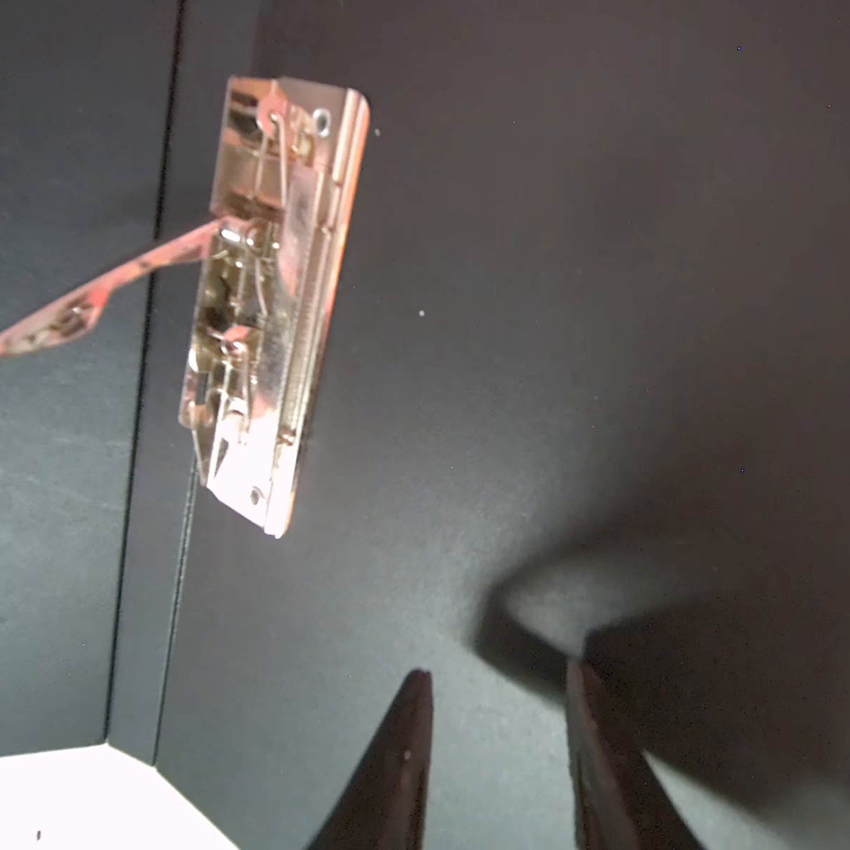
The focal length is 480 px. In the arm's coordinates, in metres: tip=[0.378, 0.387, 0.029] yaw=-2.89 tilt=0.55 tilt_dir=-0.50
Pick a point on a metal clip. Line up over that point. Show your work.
Metal clip: at (294, 128)
Spot straight below the gripper: (509, 662)
Gap right in the image ≈ -0.046 m
Gap up in the image ≈ 0.109 m
Image right, in the arm's axes = (cos(yaw), sin(yaw)) = (cos(-2.89), sin(-2.89)) = (-0.969, -0.249)
Image up, in the arm's axes = (-sin(yaw), cos(yaw)) = (0.249, -0.969)
Move = gap right * image right + gap up * image up = -0.046 * (-0.969, -0.249) + 0.109 * (0.249, -0.969) = (0.072, -0.094) m
Target = tip + move = (0.378, 0.387) + (0.072, -0.094) = (0.450, 0.293) m
Length of the move = sqrt(0.072^2 + (-0.094)^2) = 0.118 m
Lined up already (within 0.02 m)? 0.118 >= 0.02, so no
